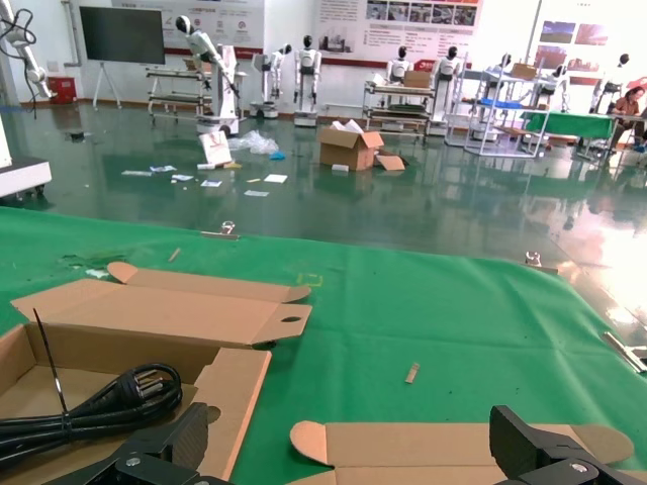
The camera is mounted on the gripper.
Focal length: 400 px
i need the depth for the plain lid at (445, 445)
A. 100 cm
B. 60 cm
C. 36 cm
C
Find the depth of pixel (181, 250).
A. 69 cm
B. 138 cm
A
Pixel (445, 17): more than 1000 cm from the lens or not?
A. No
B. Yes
A
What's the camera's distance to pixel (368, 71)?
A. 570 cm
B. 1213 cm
A
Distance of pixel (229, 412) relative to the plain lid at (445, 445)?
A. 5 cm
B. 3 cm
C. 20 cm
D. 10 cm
C
